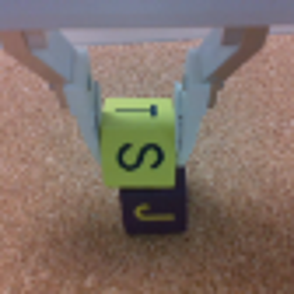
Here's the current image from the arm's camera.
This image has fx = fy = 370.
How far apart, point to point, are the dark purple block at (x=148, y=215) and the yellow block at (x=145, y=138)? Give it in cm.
about 4.6 cm
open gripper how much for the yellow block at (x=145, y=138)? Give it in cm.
about 3.4 cm
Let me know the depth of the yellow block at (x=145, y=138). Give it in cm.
about 17.9 cm
